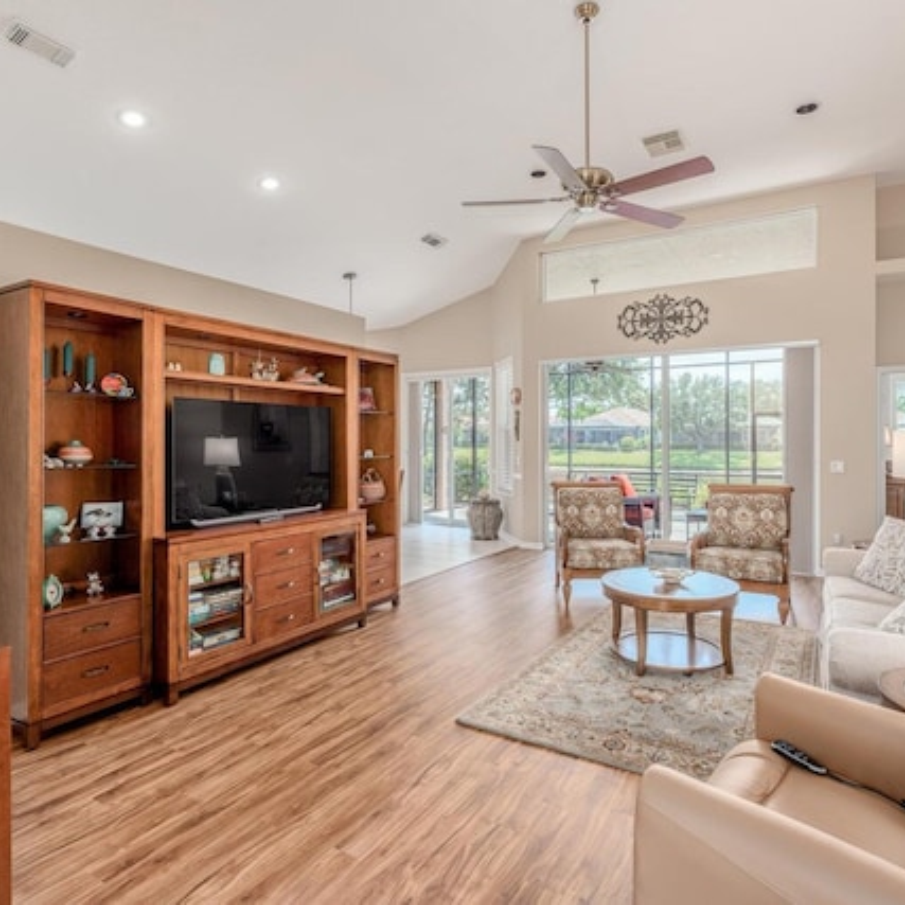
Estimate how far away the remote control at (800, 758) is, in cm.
165.3
